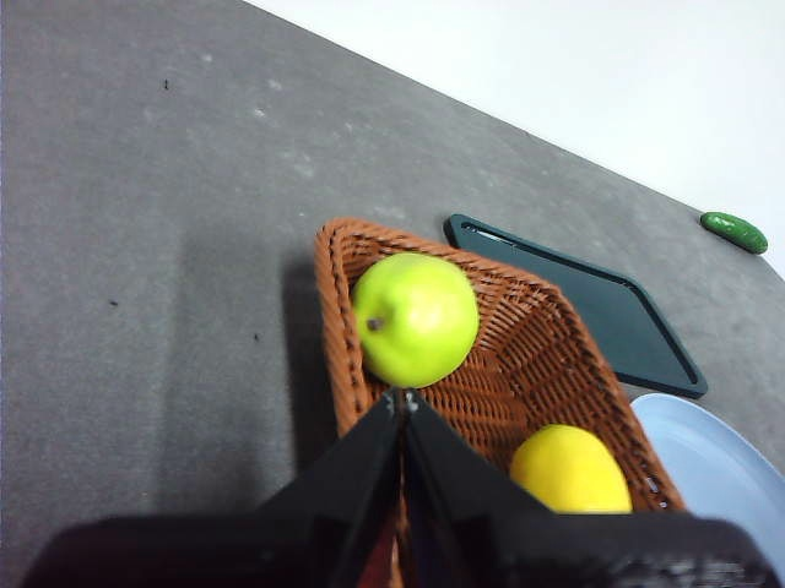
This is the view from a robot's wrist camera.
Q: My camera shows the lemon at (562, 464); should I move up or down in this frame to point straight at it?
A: down
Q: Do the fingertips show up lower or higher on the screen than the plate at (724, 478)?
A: higher
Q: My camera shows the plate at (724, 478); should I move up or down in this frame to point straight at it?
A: down
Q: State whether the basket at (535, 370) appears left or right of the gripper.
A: right
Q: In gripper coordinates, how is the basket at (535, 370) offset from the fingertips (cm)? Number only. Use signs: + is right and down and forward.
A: (9.2, 11.2, 22.7)
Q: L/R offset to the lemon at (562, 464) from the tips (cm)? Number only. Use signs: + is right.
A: 7.9
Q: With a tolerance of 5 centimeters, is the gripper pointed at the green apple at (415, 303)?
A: yep
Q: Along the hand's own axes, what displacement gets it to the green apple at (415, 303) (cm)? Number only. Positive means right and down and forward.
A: (0.7, 2.9, 14.2)
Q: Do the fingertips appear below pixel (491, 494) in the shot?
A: nope
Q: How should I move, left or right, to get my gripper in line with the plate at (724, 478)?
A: right
